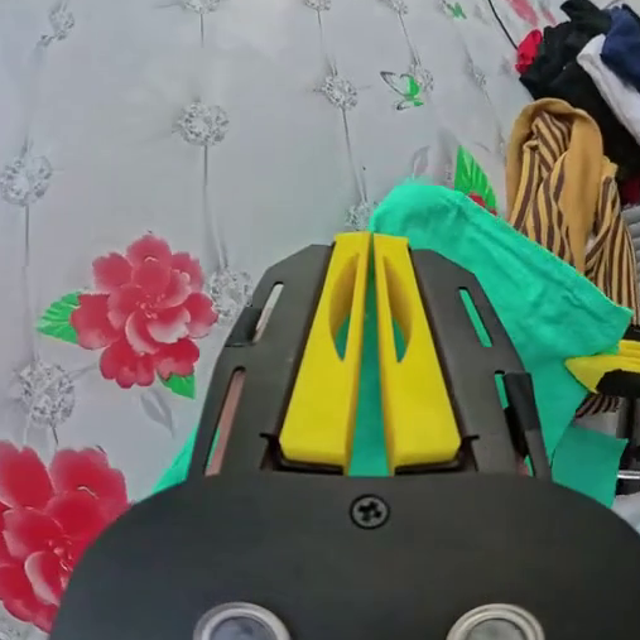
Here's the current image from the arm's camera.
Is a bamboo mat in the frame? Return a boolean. False
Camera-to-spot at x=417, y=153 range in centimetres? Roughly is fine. 27
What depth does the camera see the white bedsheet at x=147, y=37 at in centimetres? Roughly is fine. 18
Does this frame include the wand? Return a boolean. False
